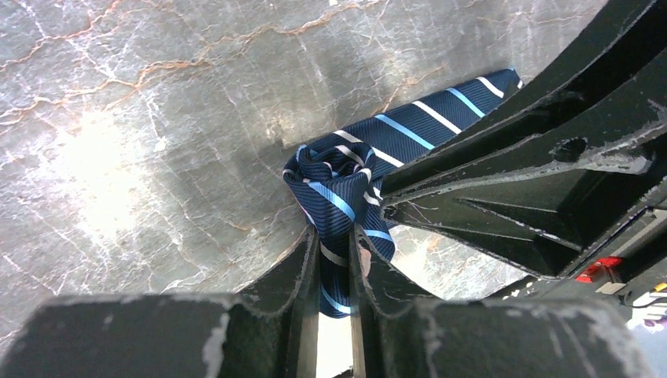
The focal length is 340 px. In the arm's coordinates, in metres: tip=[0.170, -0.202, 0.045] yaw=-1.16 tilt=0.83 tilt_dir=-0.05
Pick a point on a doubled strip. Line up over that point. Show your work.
Doubled strip: at (381, 117)
Where the gripper would land: (305, 215)
Gap right in the picture ~ 0.042 m
Gap up in the picture ~ 0.051 m
Picture right, in the arm's axes = (cos(yaw), sin(yaw)) = (cos(-1.16), sin(-1.16)) = (0.399, -0.917)
Picture up, in the arm's axes = (-sin(yaw), cos(yaw)) = (0.917, 0.399)
Move = gap right * picture right + gap up * picture up = 0.042 * (0.399, -0.917) + 0.051 * (0.917, 0.399) = (0.064, -0.018) m
Goal = tip + move = (0.170, -0.202) + (0.064, -0.018) = (0.234, -0.220) m
Distance to move = sqrt(0.064**2 + (-0.018)**2) = 0.066 m
Lined up before the move (within 0.02 m)? 0.066 >= 0.02, so no
